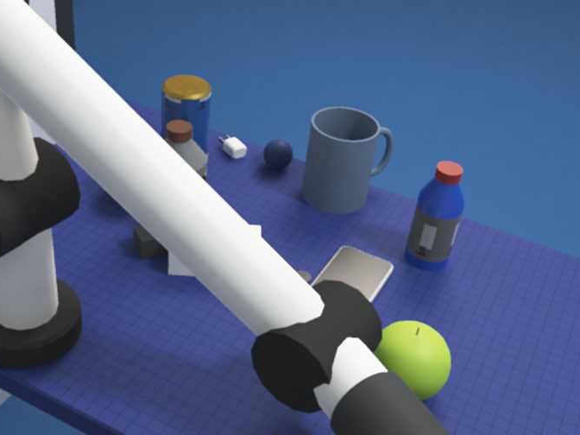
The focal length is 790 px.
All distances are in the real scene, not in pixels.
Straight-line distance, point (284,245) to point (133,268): eight inches.
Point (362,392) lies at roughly twenty-five inches from the camera.
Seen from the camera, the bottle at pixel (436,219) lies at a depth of thirty-seven inches.
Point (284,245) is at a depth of thirty-nine inches.
